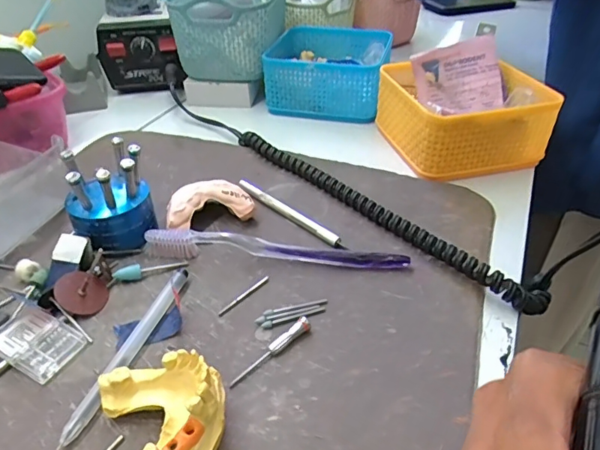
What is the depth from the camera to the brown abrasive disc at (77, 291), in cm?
31.6
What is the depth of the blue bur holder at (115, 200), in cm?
35.2
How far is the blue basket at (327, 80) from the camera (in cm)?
56.9
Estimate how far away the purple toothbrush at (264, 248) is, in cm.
34.7
